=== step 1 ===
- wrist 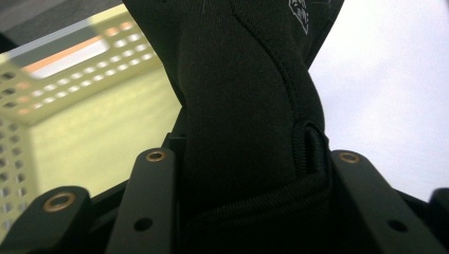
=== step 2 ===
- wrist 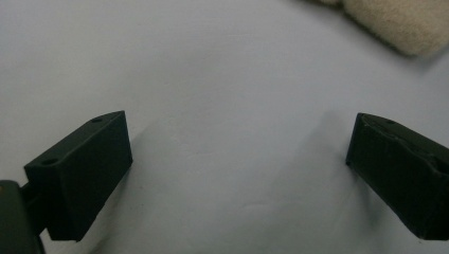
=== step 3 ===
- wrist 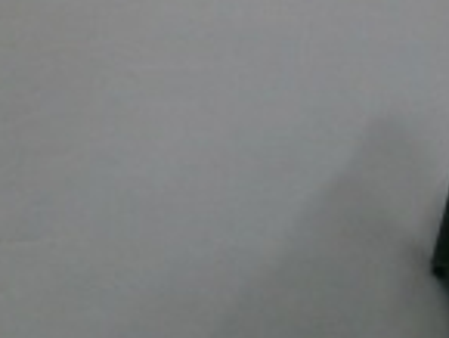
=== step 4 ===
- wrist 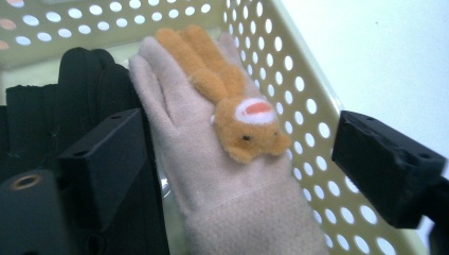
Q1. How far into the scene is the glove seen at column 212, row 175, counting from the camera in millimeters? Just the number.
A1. 134

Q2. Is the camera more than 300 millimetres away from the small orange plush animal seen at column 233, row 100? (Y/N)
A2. N

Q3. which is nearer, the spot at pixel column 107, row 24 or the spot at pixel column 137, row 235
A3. spot at pixel column 137, row 235

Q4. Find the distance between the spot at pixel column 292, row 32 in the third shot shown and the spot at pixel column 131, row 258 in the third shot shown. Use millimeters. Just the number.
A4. 50

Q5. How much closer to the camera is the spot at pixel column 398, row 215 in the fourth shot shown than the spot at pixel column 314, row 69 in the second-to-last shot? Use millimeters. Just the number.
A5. 50

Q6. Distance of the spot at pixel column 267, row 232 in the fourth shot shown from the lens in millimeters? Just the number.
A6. 124

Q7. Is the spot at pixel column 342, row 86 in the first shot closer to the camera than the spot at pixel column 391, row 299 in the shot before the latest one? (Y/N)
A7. N

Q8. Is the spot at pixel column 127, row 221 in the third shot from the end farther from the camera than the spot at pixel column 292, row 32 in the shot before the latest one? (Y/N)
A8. N

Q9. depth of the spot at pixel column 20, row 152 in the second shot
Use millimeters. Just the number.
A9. 98

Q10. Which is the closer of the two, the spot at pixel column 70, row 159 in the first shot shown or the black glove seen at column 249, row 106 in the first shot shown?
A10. black glove seen at column 249, row 106 in the first shot shown

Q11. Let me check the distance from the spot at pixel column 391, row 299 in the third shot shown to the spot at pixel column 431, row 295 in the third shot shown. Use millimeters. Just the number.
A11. 6

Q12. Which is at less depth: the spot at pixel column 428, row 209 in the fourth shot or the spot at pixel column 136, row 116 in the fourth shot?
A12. spot at pixel column 428, row 209 in the fourth shot

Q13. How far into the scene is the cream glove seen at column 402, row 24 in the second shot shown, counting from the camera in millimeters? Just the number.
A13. 116

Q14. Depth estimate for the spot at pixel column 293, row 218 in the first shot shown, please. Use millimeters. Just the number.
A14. 66

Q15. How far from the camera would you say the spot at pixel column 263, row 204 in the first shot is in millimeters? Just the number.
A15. 67

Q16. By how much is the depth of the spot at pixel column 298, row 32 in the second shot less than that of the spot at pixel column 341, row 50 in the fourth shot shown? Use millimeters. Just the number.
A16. 108

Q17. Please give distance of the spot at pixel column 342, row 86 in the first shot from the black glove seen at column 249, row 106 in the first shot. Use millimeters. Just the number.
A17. 221

